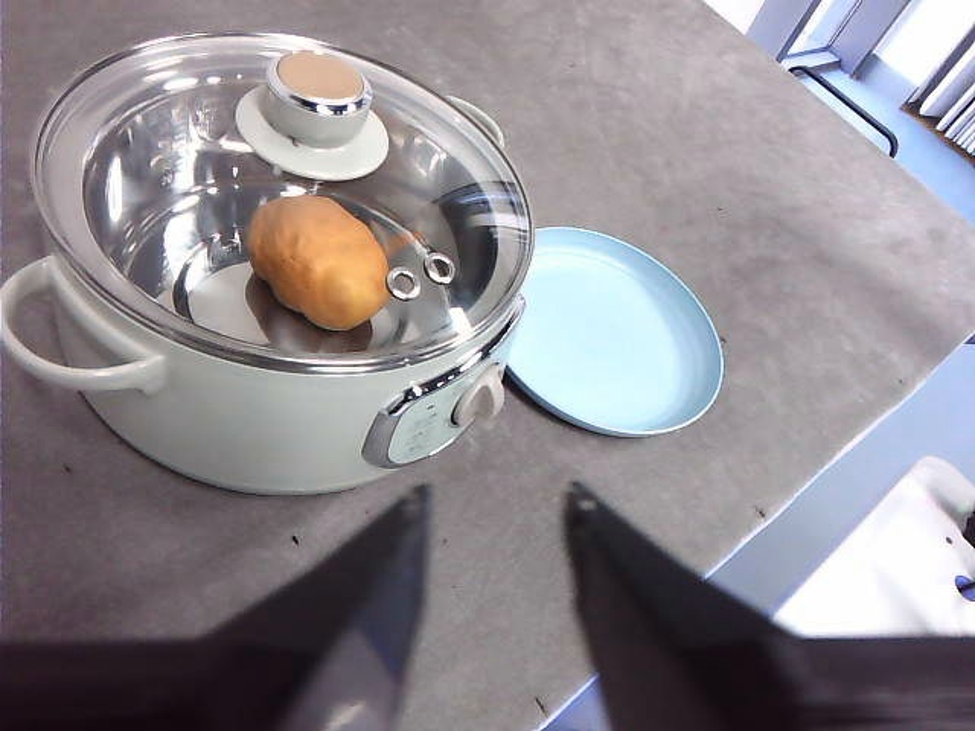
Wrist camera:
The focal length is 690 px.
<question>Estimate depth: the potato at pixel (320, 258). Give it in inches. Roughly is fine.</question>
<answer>15 inches.</answer>
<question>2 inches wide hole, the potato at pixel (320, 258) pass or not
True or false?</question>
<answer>False.</answer>
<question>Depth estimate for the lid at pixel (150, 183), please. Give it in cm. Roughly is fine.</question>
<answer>Its depth is about 38 centimetres.</answer>
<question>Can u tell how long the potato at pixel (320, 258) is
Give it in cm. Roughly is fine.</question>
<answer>It comes to about 9 centimetres.</answer>
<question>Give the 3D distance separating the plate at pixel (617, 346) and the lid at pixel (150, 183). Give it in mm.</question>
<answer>Just about 338 millimetres.</answer>
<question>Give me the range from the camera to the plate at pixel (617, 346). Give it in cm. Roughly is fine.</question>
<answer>I'd estimate 54 centimetres.</answer>
